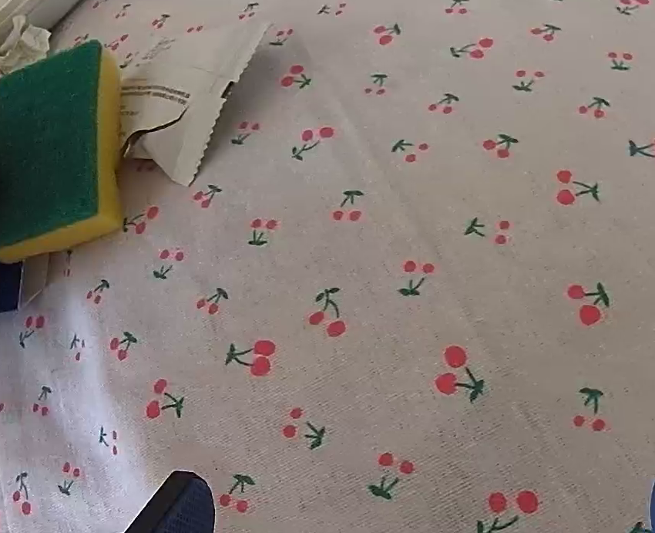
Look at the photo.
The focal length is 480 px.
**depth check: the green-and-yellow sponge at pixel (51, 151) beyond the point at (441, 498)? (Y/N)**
Y

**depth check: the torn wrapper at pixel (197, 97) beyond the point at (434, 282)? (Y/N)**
Y

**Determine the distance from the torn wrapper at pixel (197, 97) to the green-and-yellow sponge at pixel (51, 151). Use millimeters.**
66 mm

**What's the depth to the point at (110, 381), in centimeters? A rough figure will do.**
19 cm

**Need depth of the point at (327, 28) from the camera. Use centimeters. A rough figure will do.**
25 cm

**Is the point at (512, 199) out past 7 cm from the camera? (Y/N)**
Y

